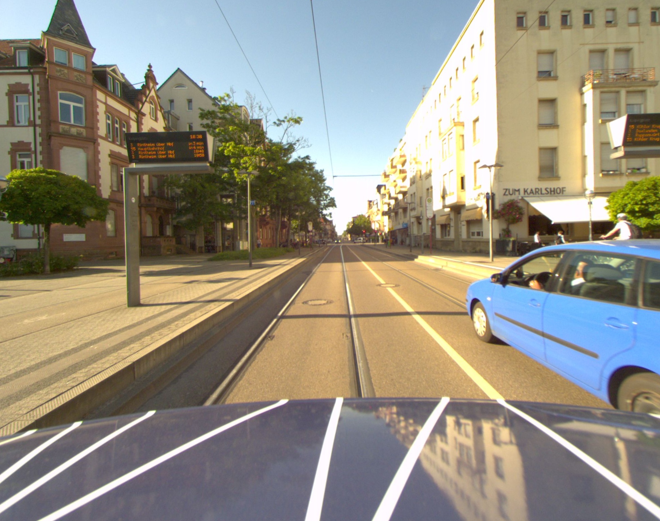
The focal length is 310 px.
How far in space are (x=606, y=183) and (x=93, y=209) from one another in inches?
1188

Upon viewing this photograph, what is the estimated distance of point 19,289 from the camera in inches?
469

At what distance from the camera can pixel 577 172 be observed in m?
20.2

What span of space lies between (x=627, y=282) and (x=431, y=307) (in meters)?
5.13

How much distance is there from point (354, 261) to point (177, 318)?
16.1m

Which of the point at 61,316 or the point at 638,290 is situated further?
the point at 61,316

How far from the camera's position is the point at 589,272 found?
2.66m

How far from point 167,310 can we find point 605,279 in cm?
706

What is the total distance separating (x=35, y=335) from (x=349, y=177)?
16.6m

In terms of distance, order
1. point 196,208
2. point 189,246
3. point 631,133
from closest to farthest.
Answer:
point 631,133
point 196,208
point 189,246

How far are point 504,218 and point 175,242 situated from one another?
29303mm

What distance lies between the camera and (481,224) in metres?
24.2

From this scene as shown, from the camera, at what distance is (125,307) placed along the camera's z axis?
7320mm

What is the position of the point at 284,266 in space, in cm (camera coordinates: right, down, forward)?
(-219, 29, 1536)

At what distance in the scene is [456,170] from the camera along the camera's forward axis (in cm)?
2597

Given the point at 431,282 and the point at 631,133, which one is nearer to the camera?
the point at 631,133

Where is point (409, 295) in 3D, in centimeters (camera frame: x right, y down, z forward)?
(227, 97, 886)

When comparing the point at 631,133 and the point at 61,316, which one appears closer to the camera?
the point at 631,133

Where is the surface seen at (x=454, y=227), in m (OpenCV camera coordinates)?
(11.82, -3.12, 29.01)

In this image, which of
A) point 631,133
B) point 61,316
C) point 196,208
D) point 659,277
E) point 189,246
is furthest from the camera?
point 189,246

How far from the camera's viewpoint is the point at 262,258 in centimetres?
2341

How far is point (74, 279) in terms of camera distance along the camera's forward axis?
14.7 m

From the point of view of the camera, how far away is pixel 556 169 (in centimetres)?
2053
